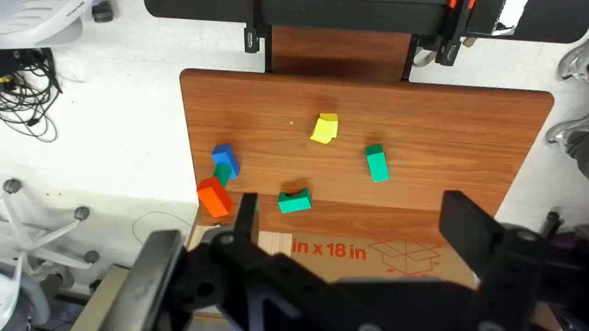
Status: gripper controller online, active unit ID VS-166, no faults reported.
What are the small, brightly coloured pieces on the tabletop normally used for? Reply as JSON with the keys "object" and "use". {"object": "toy blocks", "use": "building and stacking in play"}
Let me know the depth of the surface at (x=175, y=247). [m] No need to be exact. 0.1 m
quick q: the surface at (x=28, y=66) farther from cam than the surface at (x=420, y=129)? (Y/N) Y
What's the depth of the surface at (x=139, y=199) in this frame, in m? No need to be exact. 1.7 m
How much distance separates the camera from the spot seen at (x=140, y=277), in m? No need to be exact. 0.1 m
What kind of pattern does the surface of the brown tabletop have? Wood grain
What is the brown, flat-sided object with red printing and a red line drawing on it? A cardboard box
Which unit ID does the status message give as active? The active unit ID is VS-166.
